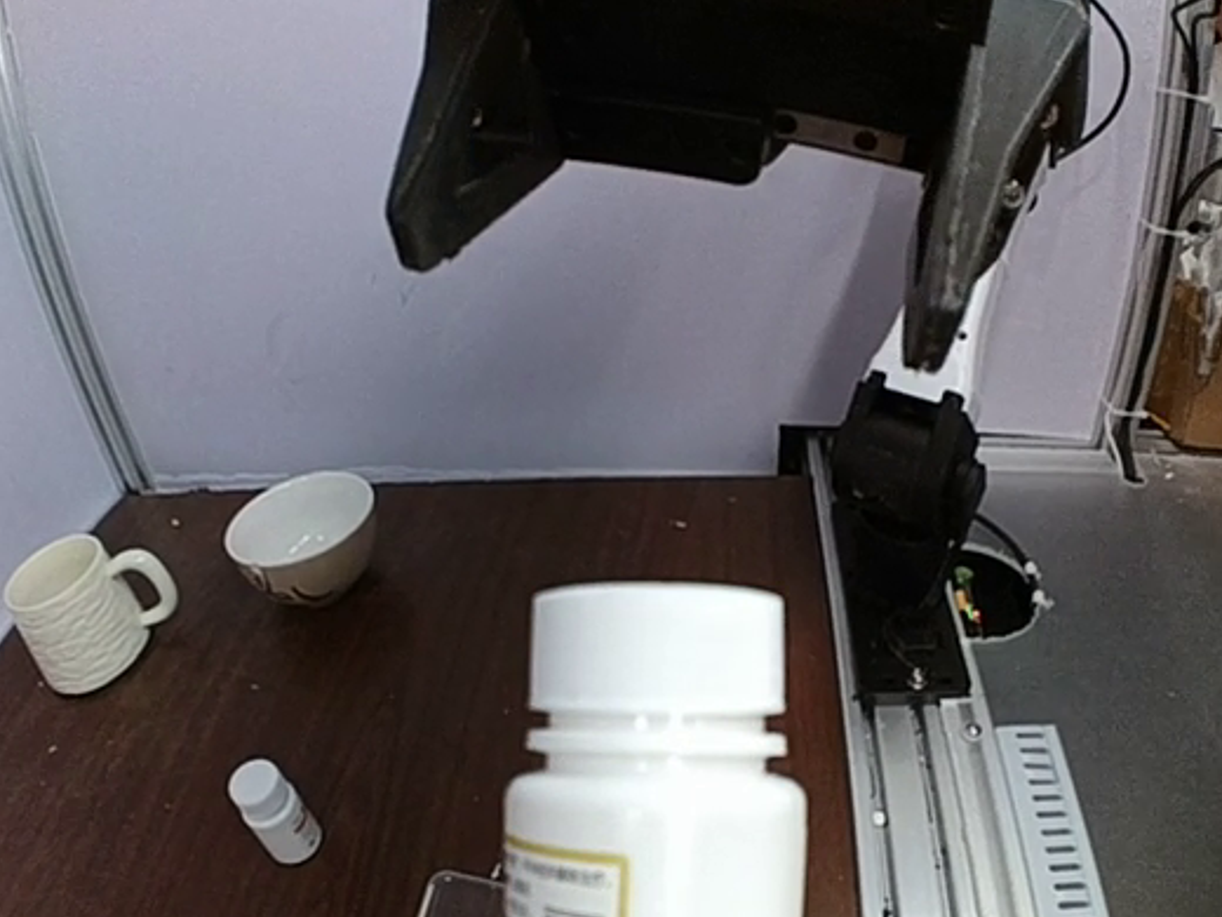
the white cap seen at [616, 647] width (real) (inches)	0.5
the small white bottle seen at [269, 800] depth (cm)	35.8
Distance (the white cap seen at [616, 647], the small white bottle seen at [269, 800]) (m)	0.354
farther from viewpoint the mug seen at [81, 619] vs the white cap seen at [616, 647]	mug
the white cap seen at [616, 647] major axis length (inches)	1.0
